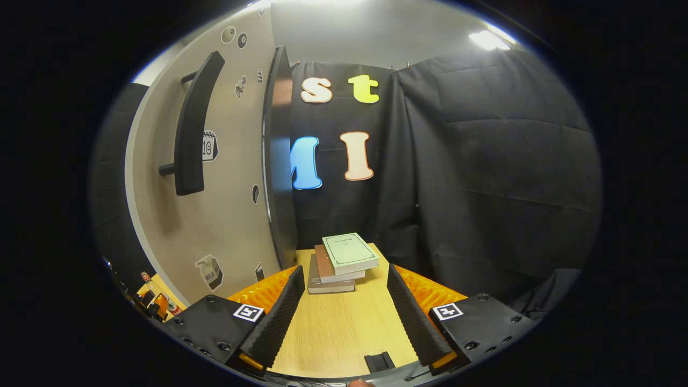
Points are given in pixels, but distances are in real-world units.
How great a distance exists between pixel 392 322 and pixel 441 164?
73.7 centimetres

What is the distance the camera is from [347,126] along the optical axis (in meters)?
0.80

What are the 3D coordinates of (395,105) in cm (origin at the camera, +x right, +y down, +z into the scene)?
(28.2, -59.2, 81.2)

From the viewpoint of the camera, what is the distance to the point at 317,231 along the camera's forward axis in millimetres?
834

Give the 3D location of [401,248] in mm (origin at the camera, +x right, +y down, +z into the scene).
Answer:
(317, 321, 891)

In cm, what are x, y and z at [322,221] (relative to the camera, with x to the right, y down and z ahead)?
(-11.1, 13.1, 83.1)

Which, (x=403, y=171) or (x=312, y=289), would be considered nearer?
(x=312, y=289)

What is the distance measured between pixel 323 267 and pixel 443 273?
61.4 centimetres

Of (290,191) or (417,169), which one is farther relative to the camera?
(417,169)

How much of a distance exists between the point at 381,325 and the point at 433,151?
31.96 inches

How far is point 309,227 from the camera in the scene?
0.82 m

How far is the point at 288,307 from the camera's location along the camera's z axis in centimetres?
9.1

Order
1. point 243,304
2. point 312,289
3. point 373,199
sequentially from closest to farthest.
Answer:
point 243,304 → point 312,289 → point 373,199

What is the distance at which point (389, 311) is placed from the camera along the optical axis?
384 millimetres

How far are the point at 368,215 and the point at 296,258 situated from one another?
1.433 ft

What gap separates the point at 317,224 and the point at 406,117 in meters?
0.80

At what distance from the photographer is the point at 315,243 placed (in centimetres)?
84.0

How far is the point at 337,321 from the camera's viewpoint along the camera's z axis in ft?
1.17

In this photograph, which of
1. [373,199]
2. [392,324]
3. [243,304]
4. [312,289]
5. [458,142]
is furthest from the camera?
[373,199]

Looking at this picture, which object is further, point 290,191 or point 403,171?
point 403,171

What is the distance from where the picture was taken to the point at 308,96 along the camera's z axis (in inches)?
28.70

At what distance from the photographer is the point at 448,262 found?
67.9 cm

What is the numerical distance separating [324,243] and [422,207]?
512mm
